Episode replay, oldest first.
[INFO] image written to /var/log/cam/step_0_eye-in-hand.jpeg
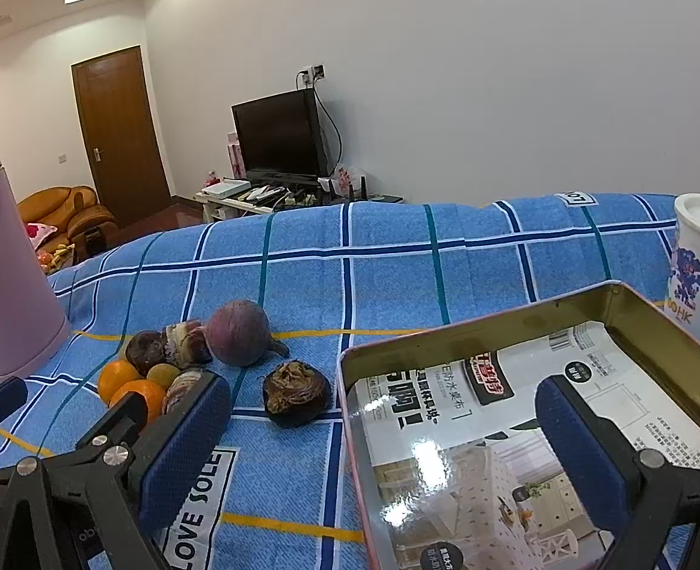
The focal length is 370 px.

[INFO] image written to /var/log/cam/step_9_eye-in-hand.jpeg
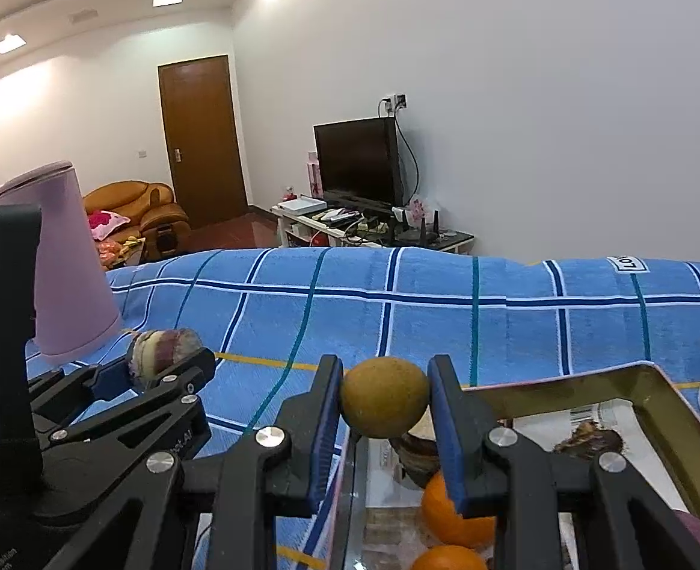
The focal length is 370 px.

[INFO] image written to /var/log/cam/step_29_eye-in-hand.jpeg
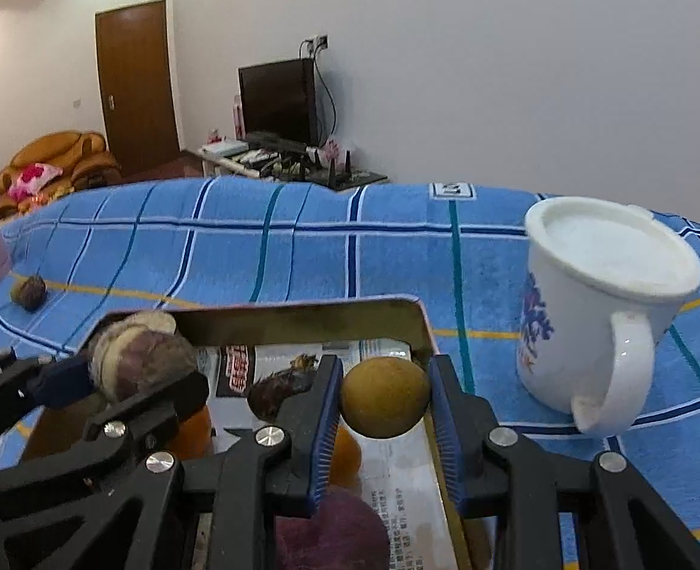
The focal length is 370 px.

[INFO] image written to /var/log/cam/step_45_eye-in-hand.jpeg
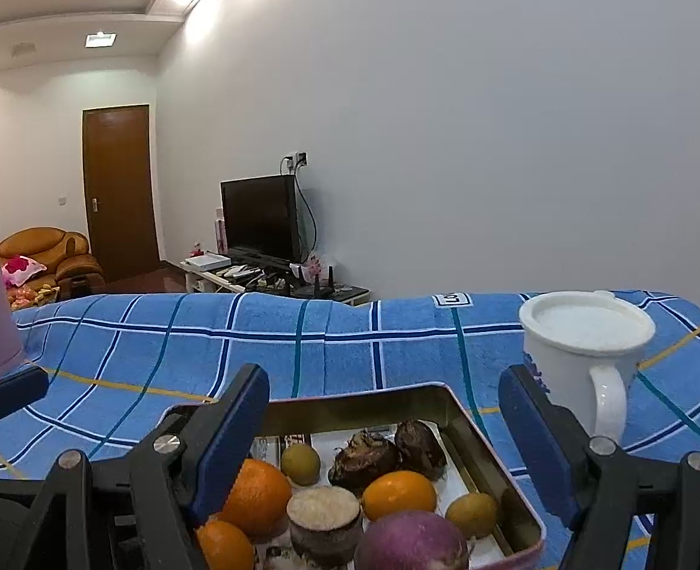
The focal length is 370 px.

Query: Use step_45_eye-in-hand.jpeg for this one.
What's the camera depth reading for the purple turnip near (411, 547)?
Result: Roughly 11.9 cm
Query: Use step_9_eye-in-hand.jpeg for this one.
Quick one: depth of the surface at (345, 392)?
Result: Roughly 10.9 cm
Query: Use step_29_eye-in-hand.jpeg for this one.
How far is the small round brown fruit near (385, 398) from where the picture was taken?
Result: Roughly 10.3 cm
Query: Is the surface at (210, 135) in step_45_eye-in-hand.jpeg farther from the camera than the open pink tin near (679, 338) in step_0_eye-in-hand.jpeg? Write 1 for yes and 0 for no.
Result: 1
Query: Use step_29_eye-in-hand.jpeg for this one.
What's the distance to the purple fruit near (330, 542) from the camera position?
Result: Roughly 9.1 cm
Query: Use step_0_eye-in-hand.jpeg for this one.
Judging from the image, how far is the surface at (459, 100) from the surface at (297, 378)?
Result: Roughly 129.1 cm
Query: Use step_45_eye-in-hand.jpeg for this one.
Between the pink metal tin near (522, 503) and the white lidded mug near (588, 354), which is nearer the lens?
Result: The pink metal tin
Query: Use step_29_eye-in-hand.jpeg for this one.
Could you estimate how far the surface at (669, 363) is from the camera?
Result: Roughly 16.5 cm
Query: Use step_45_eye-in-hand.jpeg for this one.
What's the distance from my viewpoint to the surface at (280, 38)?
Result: Roughly 178.4 cm
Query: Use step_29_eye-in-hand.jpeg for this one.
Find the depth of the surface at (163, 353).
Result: Roughly 12.2 cm
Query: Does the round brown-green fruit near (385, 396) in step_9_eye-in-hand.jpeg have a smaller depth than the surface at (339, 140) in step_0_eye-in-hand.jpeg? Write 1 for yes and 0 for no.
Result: 1
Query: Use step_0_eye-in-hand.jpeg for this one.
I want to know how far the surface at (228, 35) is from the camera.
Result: Roughly 201.7 cm
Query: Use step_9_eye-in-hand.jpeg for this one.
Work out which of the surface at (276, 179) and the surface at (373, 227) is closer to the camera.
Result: The surface at (373, 227)
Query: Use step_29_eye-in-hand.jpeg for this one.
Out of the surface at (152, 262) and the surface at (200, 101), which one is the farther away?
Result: The surface at (200, 101)
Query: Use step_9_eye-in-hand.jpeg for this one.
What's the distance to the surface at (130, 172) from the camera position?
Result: Roughly 360.4 cm
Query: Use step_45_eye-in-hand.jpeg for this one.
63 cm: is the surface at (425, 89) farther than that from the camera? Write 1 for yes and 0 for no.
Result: 1
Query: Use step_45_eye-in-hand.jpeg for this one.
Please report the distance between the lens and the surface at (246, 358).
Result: Roughly 35.2 cm
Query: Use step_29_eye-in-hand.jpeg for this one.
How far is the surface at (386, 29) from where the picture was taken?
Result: Roughly 122.5 cm
